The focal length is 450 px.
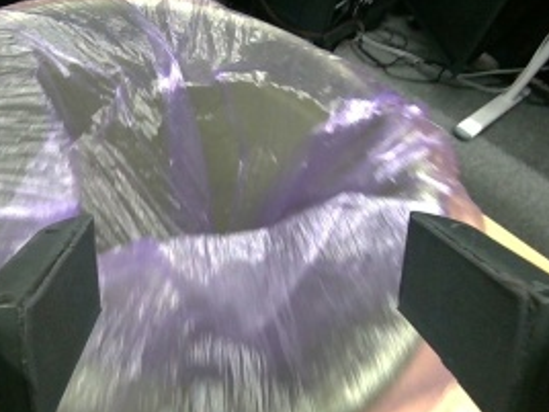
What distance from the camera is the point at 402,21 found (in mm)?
2081

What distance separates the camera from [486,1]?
1.563 metres

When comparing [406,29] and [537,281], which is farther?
[406,29]

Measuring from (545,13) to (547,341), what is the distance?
1.989 meters

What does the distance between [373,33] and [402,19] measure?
0.642ft

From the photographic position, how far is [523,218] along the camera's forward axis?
1.485 metres

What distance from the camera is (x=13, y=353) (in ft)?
0.198

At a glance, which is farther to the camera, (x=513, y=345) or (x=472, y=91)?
(x=472, y=91)

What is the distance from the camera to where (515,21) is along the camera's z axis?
1.729 m

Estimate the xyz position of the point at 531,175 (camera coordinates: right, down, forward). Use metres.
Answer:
(0.853, -0.104, 1.629)

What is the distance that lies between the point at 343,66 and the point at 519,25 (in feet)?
6.120

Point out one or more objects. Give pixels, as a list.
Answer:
- bag (228, 275)
- bin (238, 144)

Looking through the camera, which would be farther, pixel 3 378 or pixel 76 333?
pixel 76 333

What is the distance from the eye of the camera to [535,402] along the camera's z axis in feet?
0.244

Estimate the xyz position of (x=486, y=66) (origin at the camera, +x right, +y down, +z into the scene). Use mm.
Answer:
(845, -564, 1930)

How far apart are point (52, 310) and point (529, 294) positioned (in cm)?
7.4

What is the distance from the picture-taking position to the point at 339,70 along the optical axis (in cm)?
22.0

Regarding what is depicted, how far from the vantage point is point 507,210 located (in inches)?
58.67
